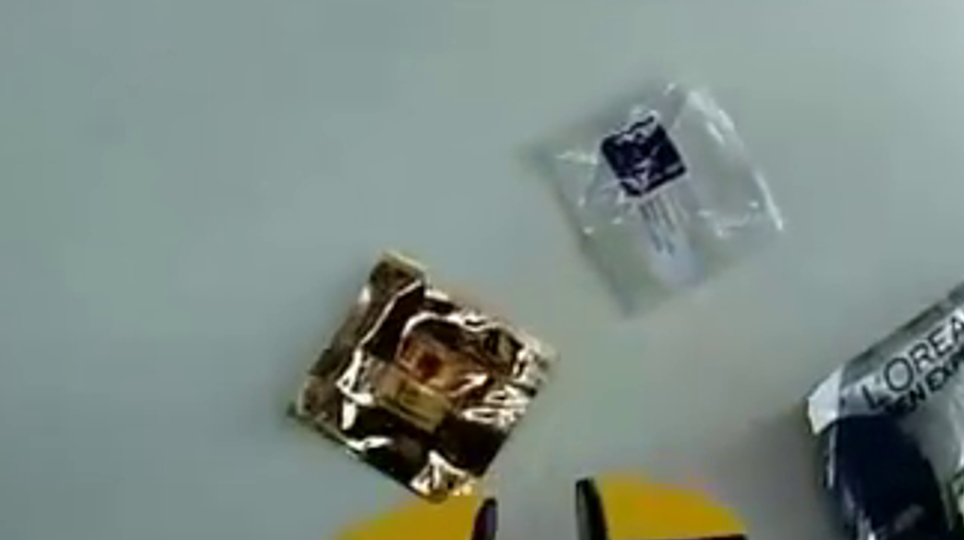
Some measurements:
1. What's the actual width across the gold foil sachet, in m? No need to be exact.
0.06 m
